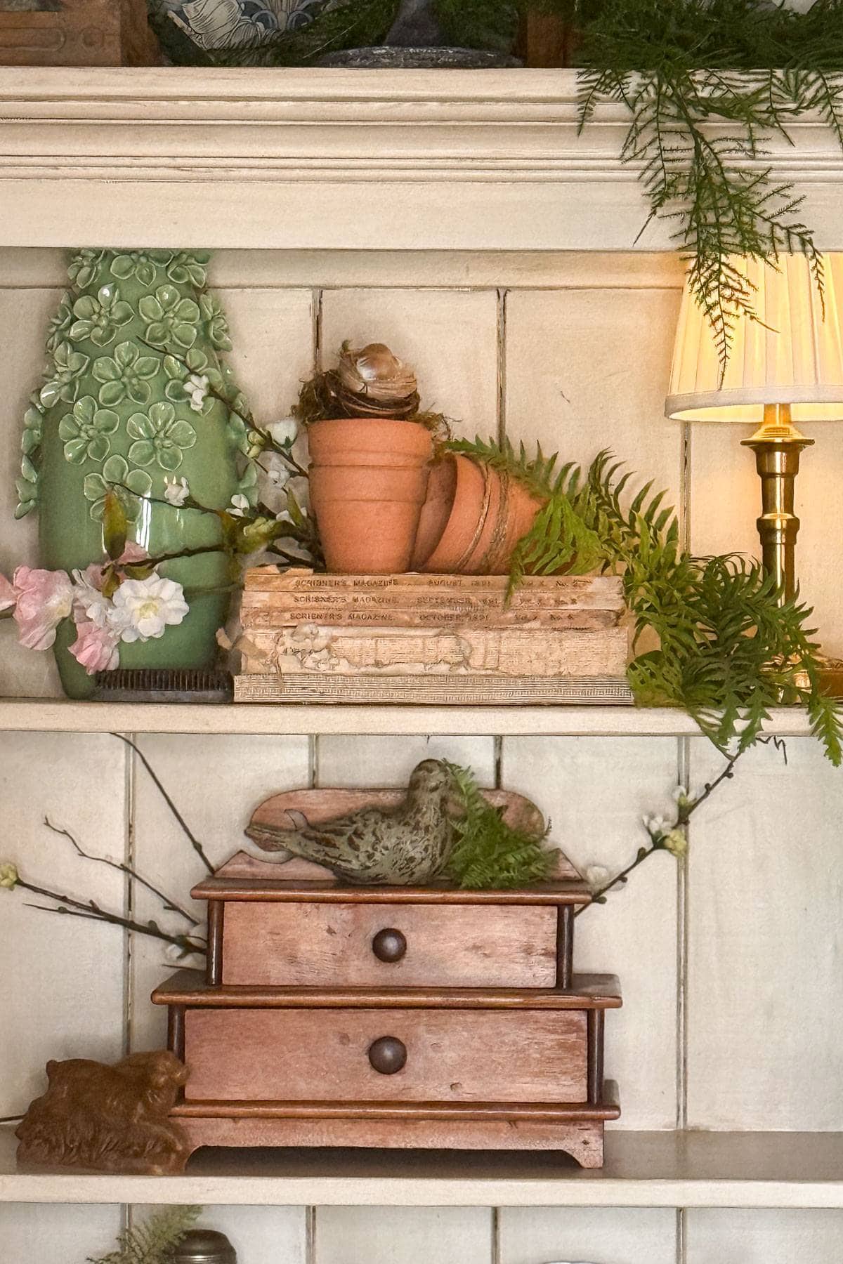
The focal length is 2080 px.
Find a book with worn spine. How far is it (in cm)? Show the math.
Location: (431, 638)
Opposite edges: (242, 638), (624, 642)
Apparent span = √((624 − 242)² + (642 − 638)²) = 382 px
True span ≈ 23.8 cm
Distance from the camera = focal length × true span / apparent span = 2080 × 23.8 / 382 = 129.6 cm
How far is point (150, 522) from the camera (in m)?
1.346
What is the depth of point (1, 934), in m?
1.447
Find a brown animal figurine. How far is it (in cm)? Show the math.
Location: (107, 1116)
Opposite edges: (17, 1130), (175, 1104)
Apparent span = √((175 − 17)² + (1130 − 1104)²) = 160 px
True span ≈ 10.1 cm
Distance from the camera = focal length × true span / apparent span = 2080 × 10.1 / 160 = 131.3 cm
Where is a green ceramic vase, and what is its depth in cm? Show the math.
Location: (135, 436)
Opposite edges: (132, 251), (143, 663)
Apparent span = √((143 − 132)² + (663 − 251)²) = 412 px
True span ≈ 27.0 cm
Distance from the camera = focal length × true span / apparent span = 2080 × 27.0 / 412 = 136.3 cm
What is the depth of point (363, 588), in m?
1.295
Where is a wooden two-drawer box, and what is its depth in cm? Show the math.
Location: (392, 1020)
Opposite edges: (153, 998), (600, 1031)
Apparent span = √((600 − 153)² + (1031 − 998)²) = 448 px
True span ≈ 28.5 cm
Distance from the camera = focal length × true span / apparent span = 2080 × 28.5 / 448 = 132.3 cm
